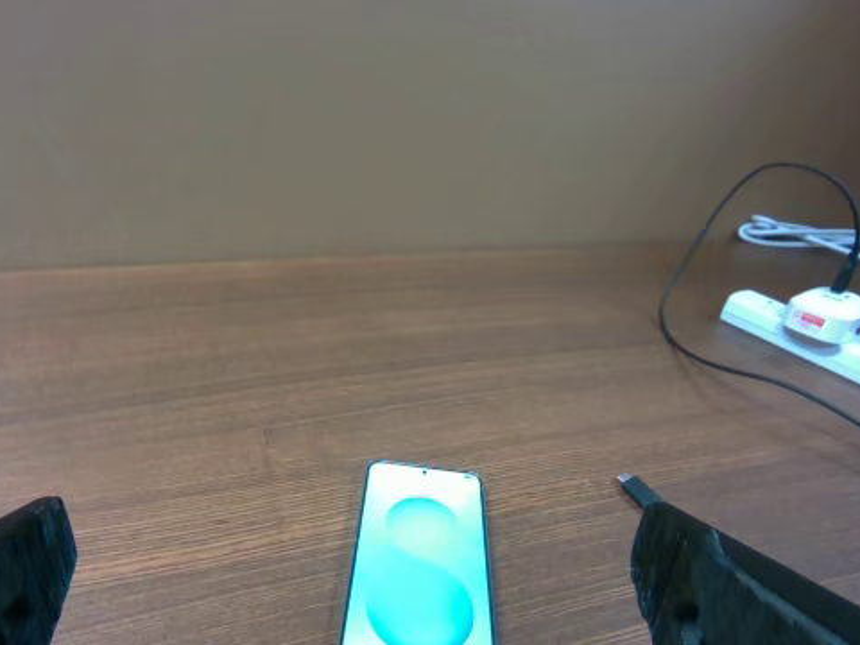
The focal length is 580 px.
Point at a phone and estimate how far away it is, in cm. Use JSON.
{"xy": [420, 599], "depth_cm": 27.3}
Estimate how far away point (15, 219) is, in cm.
54.4
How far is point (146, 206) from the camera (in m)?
0.573
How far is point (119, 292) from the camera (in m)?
0.537
